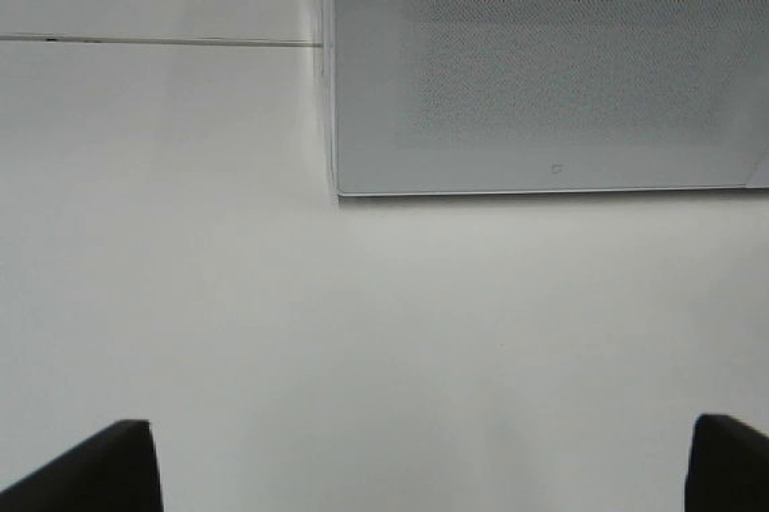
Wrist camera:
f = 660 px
(1) How far must the jaws travel forward to reach the level of the microwave at (565,94)?
Solution: 38.0cm along the approach axis.
(2) In the picture from the camera on the wrist, what's the up/down difference between the microwave at (565,94) and the gripper's direction line?
Solution: Should be 3.7cm up.
(3) If you want to line up with the microwave at (565,94), is it a left or a right move?
Solution: I'm going with right.
